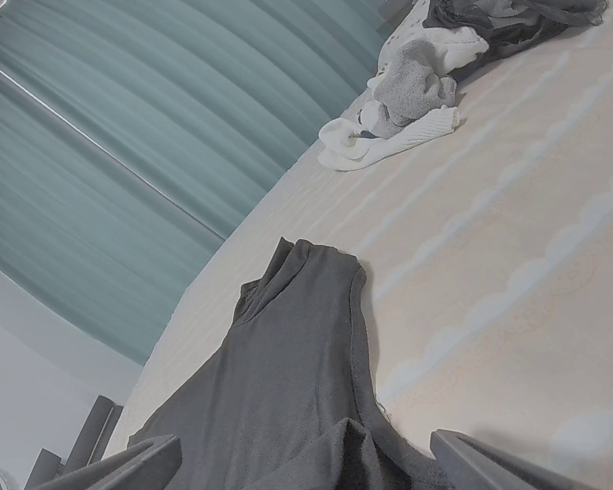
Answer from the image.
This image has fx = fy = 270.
| the spot at (296, 65) depth (from camera) | 4.7 ft |
| camera proximity the spot at (91, 401) vs the spot at (120, 117) | the spot at (120, 117) |
| the spot at (344, 56) camera range | 4.7 ft |
| distance from camera to the spot at (172, 111) | 4.8 ft |
| closer: the spot at (312, 119) or the spot at (447, 347) | the spot at (447, 347) |
